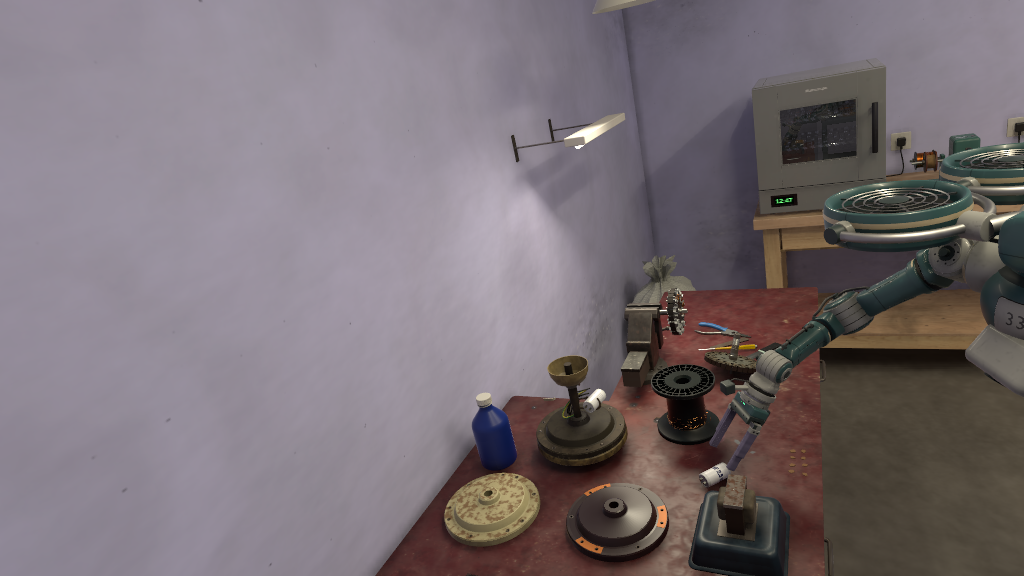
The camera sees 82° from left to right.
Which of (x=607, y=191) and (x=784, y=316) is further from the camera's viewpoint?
(x=607, y=191)

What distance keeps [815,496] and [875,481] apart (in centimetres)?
128.3

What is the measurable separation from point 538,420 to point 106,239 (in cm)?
121.4

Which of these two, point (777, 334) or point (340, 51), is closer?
point (340, 51)

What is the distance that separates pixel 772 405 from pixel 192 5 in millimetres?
1573

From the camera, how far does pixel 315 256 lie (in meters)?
1.199

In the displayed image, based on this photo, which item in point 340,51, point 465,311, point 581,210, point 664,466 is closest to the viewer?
point 340,51

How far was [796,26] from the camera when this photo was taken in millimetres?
2901

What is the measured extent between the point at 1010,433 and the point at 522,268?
6.776 ft

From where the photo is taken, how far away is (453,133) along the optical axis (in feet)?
5.483

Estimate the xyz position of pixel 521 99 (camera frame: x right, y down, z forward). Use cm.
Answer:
(3.3, -65.5, 206.7)

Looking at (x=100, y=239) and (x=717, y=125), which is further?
(x=717, y=125)

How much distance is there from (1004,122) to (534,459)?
274.5 cm

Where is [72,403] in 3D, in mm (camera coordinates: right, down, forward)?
(-594, 156, 803)

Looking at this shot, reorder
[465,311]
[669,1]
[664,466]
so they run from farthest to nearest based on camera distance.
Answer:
[669,1] > [465,311] > [664,466]

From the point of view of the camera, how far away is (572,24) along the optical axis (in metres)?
2.532

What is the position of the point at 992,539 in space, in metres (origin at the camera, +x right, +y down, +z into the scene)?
(1.564, 0.819, 1.936)

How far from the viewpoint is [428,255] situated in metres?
1.545

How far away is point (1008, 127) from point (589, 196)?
194.5 cm

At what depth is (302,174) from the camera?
3.858ft

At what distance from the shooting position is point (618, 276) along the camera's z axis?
2.988 metres

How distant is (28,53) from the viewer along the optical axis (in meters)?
0.772

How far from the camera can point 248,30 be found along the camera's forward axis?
107.5 centimetres
